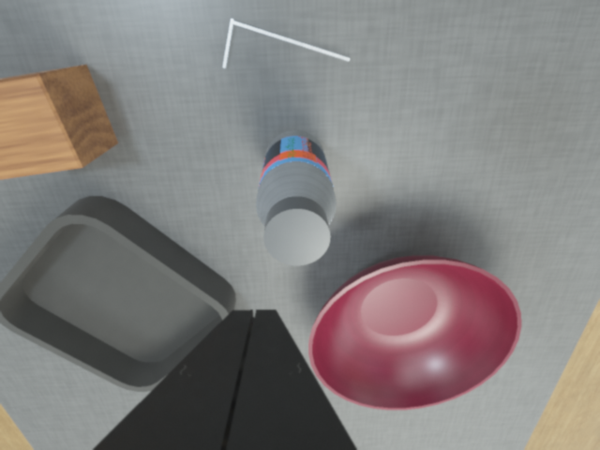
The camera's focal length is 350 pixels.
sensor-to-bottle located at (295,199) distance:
16.0 centimeters
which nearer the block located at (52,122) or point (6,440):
the block located at (52,122)
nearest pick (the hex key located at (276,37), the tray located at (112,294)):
the hex key
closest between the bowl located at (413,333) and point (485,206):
point (485,206)
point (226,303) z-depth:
28.5 centimeters
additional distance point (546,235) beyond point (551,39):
7.0 centimeters
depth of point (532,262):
30.0 centimeters
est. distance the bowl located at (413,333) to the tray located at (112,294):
27.3 centimeters
